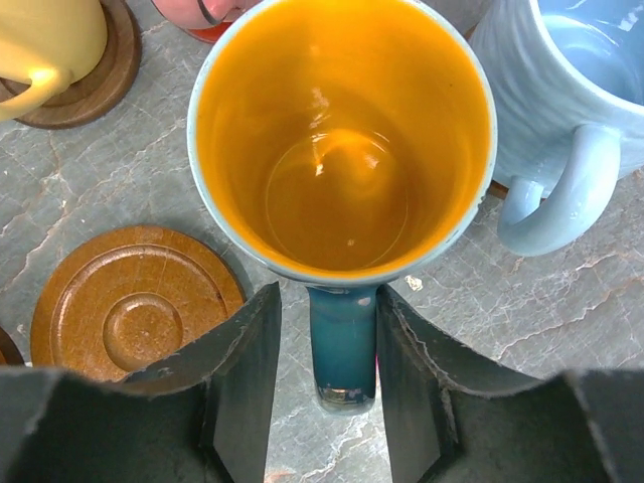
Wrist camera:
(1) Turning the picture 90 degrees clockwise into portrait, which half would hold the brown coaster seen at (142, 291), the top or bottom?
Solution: top
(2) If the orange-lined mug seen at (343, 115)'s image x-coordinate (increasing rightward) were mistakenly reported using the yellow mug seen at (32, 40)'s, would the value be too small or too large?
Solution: too small
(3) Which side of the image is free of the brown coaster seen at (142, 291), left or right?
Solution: right
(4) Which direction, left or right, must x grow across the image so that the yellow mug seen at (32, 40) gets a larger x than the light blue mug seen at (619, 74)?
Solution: left
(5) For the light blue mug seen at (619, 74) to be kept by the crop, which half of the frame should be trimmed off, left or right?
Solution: left
